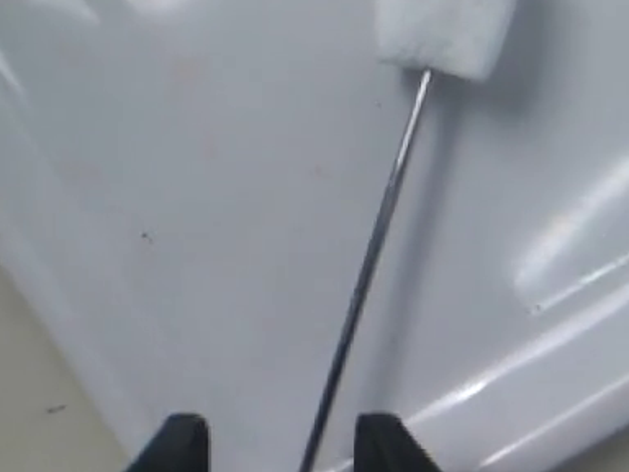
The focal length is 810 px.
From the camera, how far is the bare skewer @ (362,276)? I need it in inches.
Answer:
~5.8 in.
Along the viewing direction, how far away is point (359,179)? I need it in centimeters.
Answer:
~14.8 cm.
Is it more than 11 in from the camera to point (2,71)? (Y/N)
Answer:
N.
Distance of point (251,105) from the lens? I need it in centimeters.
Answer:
~15.1 cm.
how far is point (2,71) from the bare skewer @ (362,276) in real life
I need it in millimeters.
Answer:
~83 mm.
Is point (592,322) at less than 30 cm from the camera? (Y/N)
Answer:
Y.
